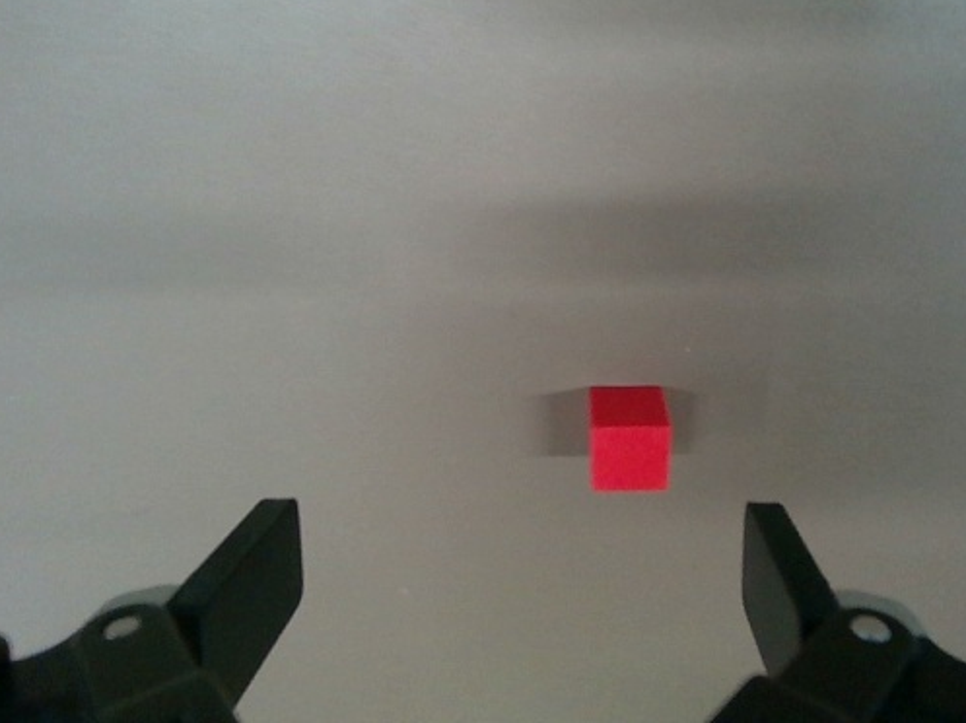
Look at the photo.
Tell me how wide the small bright red cube is. Answer in m.
Answer:
0.034m
What's the depth to the small bright red cube? Answer in m.
Answer:
0.325m
